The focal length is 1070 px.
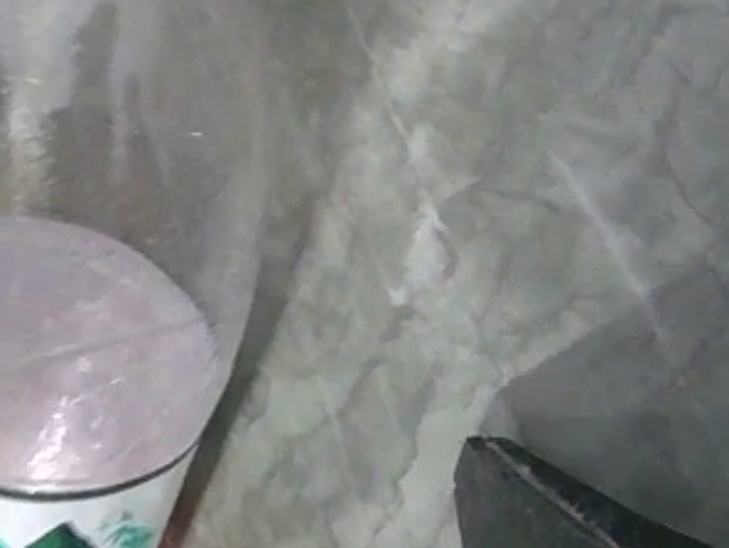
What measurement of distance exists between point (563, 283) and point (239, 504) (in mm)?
88

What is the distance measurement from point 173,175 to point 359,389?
4.9 centimetres

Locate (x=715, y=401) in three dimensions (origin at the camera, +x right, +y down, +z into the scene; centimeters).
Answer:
(4.0, 1.5, 13.1)

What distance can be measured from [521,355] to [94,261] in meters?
0.058

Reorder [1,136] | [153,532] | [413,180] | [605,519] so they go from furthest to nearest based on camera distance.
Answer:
[153,532], [413,180], [1,136], [605,519]

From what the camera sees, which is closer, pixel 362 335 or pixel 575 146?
pixel 575 146

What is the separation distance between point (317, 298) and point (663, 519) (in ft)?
0.200

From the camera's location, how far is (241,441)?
0.639 feet

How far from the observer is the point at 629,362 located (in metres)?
0.137

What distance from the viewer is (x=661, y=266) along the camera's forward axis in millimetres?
131

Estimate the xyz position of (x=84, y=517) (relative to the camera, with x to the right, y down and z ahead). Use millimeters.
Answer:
(-43, 37, 157)

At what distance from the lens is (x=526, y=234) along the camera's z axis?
0.466ft

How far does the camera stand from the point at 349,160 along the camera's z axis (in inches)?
6.26

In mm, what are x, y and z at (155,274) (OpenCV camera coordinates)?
(-29, 0, 147)

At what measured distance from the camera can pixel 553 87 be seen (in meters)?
0.134

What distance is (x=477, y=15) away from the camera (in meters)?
0.138

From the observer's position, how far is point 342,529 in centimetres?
18.2

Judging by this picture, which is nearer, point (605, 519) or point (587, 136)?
point (605, 519)

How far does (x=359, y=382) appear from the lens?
170 millimetres

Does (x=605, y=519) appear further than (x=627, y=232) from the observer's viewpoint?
No

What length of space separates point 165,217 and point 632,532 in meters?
0.072

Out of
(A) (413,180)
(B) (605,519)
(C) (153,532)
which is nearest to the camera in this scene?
(B) (605,519)
